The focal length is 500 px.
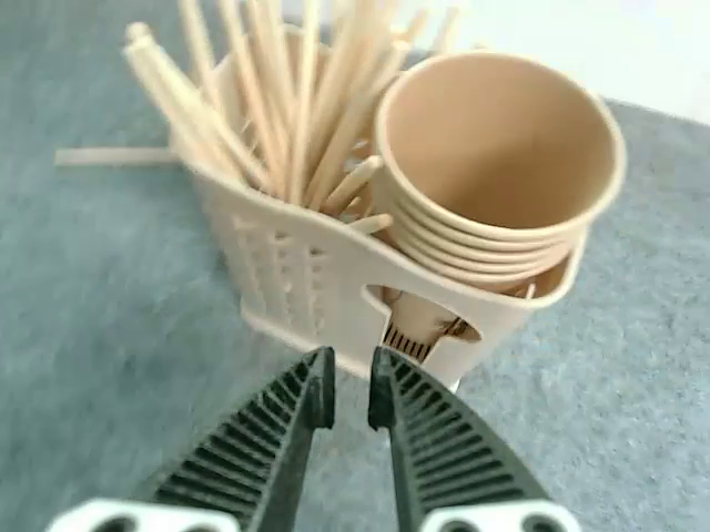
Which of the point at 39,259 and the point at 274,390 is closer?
the point at 274,390

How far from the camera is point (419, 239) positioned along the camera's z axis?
0.503ft

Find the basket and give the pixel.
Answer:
(301, 278)

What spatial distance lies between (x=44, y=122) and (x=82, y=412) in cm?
23.6

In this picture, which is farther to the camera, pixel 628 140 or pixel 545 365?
pixel 628 140

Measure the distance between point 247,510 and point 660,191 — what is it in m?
0.440

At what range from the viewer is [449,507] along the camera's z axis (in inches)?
3.20

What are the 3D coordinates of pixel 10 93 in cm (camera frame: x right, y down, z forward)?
(-28.3, -13.7, 39.3)

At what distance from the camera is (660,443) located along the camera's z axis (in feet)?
0.980

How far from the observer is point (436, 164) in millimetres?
206

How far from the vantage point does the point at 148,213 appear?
0.348m

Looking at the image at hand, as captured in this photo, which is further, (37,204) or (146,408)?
(37,204)

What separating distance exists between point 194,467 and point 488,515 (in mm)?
49

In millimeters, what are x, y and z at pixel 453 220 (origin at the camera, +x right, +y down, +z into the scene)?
(23, -13, 136)

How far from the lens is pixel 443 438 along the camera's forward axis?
0.316 ft

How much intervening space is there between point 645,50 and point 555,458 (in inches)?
13.93

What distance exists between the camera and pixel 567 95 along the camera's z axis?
0.164 meters

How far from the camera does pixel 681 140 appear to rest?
1.497 ft
